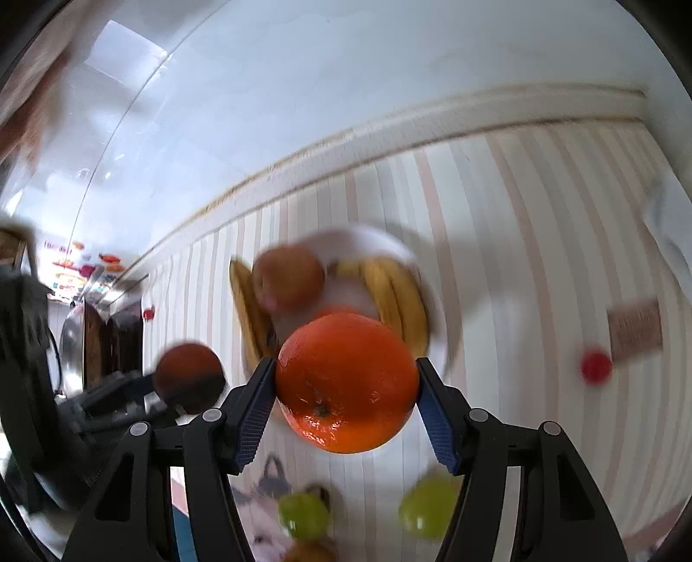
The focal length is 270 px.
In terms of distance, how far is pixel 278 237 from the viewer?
0.323 m

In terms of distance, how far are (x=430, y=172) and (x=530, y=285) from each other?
148 mm

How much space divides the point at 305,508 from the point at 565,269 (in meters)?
0.324

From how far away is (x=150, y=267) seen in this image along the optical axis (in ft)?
1.629

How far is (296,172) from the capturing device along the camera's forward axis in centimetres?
29.2

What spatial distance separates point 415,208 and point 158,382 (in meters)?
0.264

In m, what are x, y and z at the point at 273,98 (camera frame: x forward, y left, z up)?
(0.194, 0.066, 0.182)

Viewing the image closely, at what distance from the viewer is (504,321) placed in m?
0.190

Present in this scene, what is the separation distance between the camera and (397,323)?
0.190 m

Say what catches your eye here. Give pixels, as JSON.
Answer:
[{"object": "paper card", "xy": [634, 327]}]

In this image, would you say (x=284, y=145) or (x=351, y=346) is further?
(x=284, y=145)

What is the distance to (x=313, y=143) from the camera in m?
0.265

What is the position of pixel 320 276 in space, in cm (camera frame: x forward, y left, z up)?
(23.9, 2.1, 1.5)

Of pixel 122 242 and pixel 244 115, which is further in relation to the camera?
pixel 122 242

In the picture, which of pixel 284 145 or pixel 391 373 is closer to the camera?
pixel 391 373

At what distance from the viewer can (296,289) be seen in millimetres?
219

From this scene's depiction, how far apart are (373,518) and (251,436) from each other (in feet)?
0.750

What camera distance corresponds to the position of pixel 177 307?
0.418 meters
